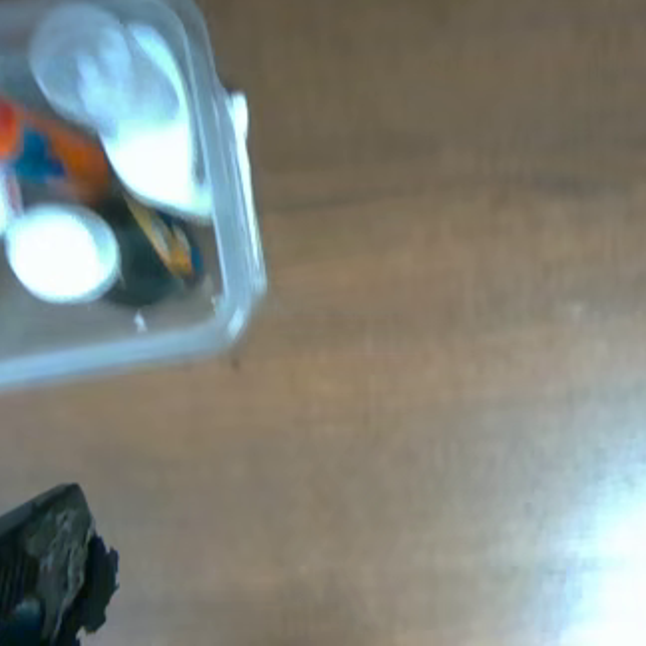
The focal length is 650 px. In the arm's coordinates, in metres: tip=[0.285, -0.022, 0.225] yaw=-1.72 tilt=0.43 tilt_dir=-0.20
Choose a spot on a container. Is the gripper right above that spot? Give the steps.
Container: at (50, 339)
Spot straight below the gripper: (393, 355)
Gap right in the image ≈ -0.176 m
Gap up in the image ≈ 0.007 m
Image right, in the arm's axes = (cos(yaw), sin(yaw)) = (cos(-1.72), sin(-1.72)) = (-0.149, -0.989)
Image up, in the arm's axes = (-sin(yaw), cos(yaw)) = (0.989, -0.149)
Move = gap right · image right + gap up · image up = -0.176 · (-0.149, -0.989) + 0.007 · (0.989, -0.149) = (0.033, 0.173) m
Goal = tip + move = (0.285, -0.022) + (0.033, 0.173) = (0.318, 0.151) m
Length of the move = √(0.033² + 0.173²) = 0.176 m
Lined up (within 0.02 m)? 0.176 ≥ 0.02, so no
